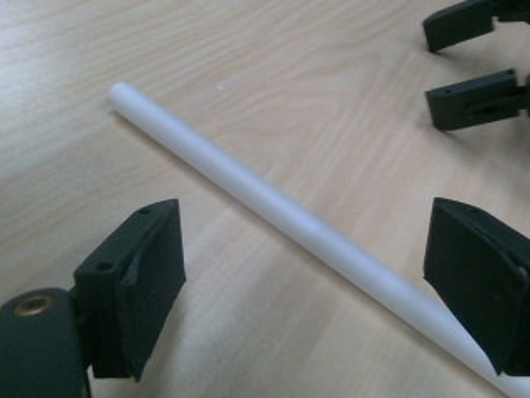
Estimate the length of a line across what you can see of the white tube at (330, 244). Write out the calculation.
True span: about 1.1 cm
Opposite edges: (321, 259), (338, 234)
Span in pixels = sqrt((338 - 321)^2 + (259 - 234)^2) = 30 px
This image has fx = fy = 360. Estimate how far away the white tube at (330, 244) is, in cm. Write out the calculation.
Depth = focal length * true span / span in pixels = 360 * 1.1 / 30 = 13.2 cm
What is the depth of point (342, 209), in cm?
14.9
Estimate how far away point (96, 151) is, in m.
0.137
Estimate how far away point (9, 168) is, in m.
0.124
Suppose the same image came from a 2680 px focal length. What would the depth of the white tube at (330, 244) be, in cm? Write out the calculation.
Depth = focal length * true span / span in pixels = 2680 * 1.1 / 30 = 98.3 cm
